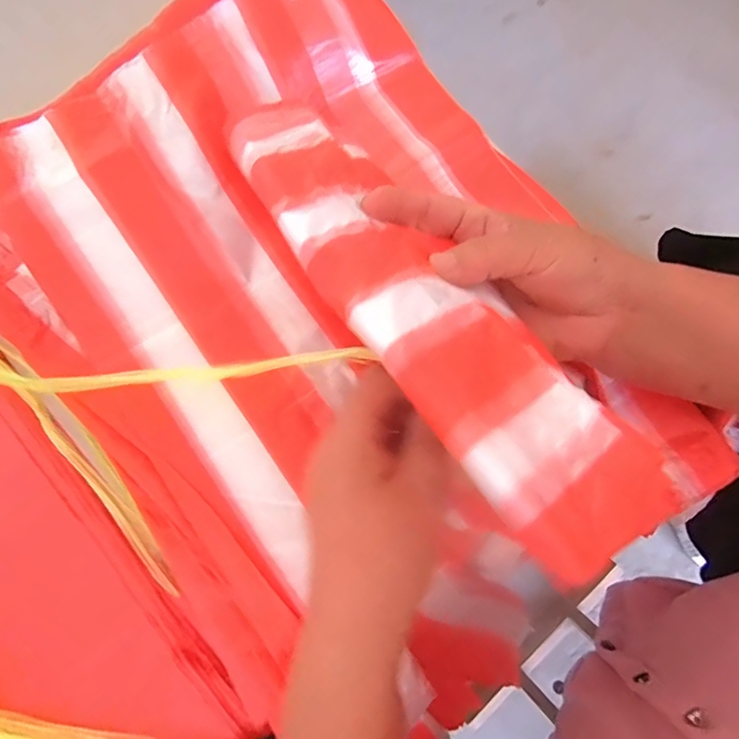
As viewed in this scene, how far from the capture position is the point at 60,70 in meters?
0.531

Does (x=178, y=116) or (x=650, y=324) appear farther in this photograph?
(x=178, y=116)

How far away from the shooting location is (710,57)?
988 millimetres

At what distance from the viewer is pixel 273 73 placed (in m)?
0.331

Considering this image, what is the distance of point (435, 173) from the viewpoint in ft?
1.148

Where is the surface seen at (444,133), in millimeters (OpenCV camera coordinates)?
(55, -173, 353)

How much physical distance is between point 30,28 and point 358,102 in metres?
0.410

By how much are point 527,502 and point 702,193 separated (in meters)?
1.078

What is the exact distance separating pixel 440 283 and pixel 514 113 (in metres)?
0.990

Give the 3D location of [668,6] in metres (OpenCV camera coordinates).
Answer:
(0.631, -0.766, 1.012)

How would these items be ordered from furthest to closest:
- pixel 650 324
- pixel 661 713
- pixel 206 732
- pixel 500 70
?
pixel 500 70 → pixel 206 732 → pixel 661 713 → pixel 650 324

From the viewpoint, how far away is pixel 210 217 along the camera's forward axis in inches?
12.96

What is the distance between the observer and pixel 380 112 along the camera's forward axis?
35.9cm

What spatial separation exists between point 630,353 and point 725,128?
947 mm

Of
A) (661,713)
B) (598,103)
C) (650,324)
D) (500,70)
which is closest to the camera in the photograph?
(650,324)

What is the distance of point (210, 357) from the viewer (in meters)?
0.318

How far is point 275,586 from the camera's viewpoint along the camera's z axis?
0.911 ft

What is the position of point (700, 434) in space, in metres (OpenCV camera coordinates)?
(0.215, 0.043, 0.312)

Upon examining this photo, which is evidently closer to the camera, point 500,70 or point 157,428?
point 157,428

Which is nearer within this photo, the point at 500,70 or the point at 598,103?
the point at 598,103

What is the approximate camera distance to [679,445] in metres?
0.312

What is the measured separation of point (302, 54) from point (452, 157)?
0.412 feet

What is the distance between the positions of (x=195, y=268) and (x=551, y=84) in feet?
3.181
